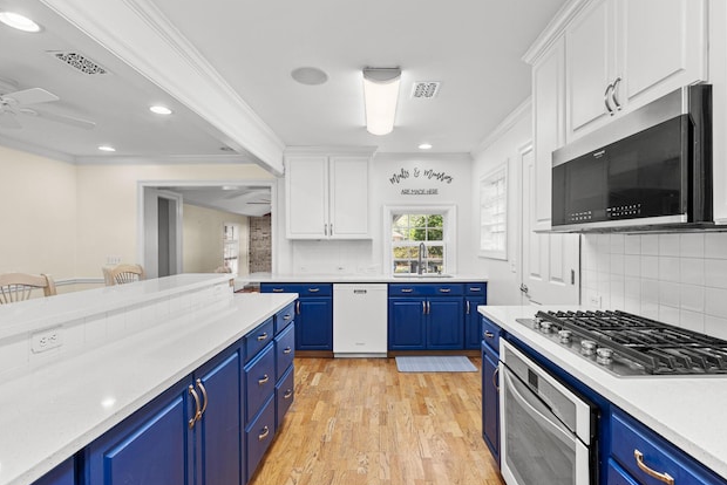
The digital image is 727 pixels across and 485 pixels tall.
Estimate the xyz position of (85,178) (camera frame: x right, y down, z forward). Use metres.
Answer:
(-3.71, -0.85, 4.83)

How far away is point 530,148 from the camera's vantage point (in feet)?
9.66

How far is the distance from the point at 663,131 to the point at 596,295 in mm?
1188

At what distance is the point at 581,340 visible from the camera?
1.40 m

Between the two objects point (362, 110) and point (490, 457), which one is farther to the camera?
point (362, 110)

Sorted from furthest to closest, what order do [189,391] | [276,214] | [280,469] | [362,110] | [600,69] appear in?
[276,214] > [362,110] > [280,469] > [600,69] > [189,391]

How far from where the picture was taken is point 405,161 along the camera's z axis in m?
4.68

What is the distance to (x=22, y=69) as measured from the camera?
2403 millimetres

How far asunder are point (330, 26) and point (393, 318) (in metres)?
2.97

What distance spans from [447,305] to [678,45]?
3.20 m

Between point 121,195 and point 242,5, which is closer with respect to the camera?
point 242,5

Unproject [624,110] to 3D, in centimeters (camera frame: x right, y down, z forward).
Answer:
(100, -51, 137)

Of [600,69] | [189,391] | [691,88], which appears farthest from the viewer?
[600,69]

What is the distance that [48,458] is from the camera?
69 cm

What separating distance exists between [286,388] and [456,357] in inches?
86.2

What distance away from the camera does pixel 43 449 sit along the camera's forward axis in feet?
2.34

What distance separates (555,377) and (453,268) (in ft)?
11.2

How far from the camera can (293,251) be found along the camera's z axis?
184 inches

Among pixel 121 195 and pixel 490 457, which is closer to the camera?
pixel 490 457

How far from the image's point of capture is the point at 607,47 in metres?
1.46

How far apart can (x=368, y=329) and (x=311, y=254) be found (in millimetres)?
1270

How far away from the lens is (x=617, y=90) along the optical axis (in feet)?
4.62

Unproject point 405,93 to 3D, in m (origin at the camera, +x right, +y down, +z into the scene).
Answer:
(0.32, -1.16, 2.78)
